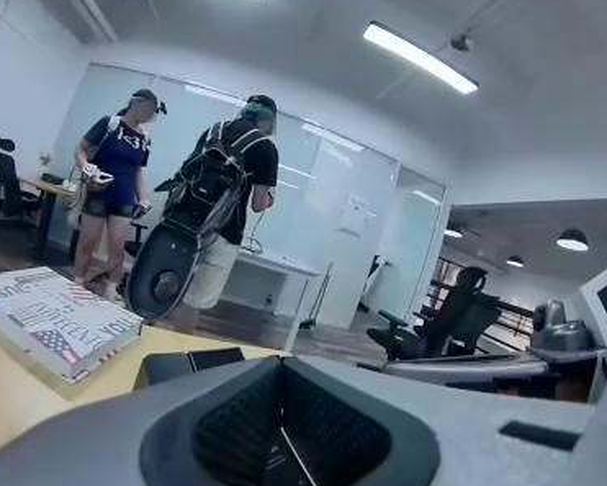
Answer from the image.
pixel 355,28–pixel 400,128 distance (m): 1.4
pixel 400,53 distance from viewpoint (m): 1.9
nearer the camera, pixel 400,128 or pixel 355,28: pixel 355,28
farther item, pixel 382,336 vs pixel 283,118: pixel 283,118
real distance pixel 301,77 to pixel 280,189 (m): 1.5
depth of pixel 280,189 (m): 2.9
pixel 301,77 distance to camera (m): 2.8
